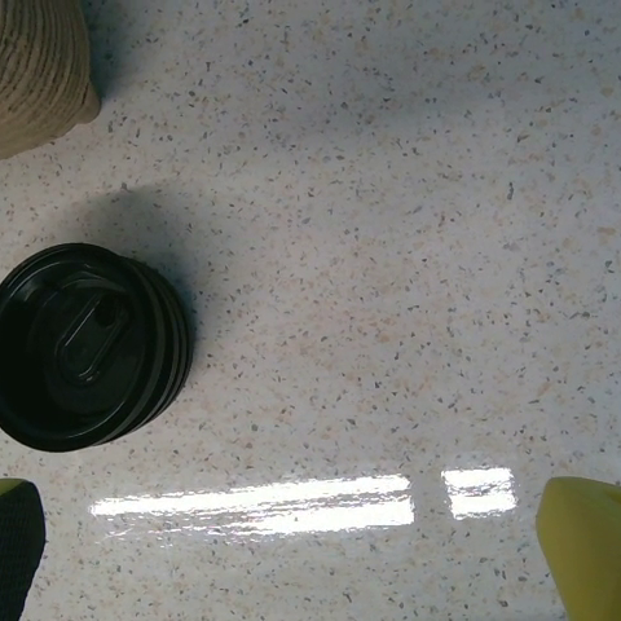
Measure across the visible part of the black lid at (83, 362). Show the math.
Real span ≈ 8.8 cm
Opposite edges: (55, 248), (103, 441)
Span in pixels = √((103 − 55)² + (441 − 248)²) = 199 px
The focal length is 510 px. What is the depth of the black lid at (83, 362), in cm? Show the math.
Distance from the camera = focal length × real span / span in pixels = 510 × 8.8 / 199 = 22.6 cm
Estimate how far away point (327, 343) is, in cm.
25.4
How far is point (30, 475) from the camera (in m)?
0.293
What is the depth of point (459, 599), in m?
0.251
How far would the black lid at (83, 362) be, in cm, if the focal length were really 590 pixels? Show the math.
Distance from the camera = focal length × real span / span in pixels = 590 × 8.8 / 199 = 26.1 cm
